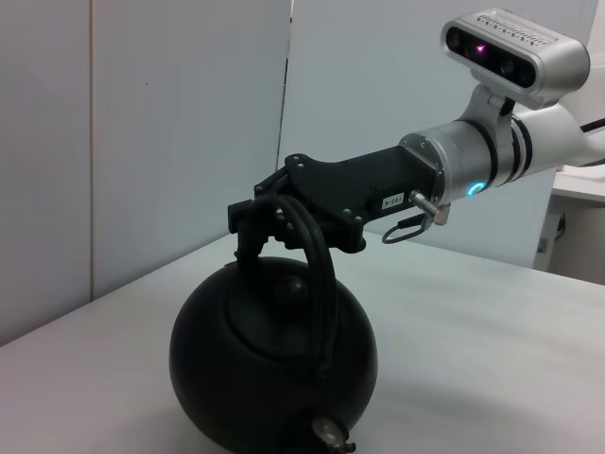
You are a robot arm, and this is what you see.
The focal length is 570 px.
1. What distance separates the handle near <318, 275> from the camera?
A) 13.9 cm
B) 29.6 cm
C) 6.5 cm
B
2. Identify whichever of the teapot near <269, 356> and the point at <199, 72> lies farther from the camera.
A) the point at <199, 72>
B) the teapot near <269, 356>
A
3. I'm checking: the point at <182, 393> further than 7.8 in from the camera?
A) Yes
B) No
A
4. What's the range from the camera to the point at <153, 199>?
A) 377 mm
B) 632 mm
B
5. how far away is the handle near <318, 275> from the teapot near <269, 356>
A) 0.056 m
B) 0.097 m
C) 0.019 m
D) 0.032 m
A
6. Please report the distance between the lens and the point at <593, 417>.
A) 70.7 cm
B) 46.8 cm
B
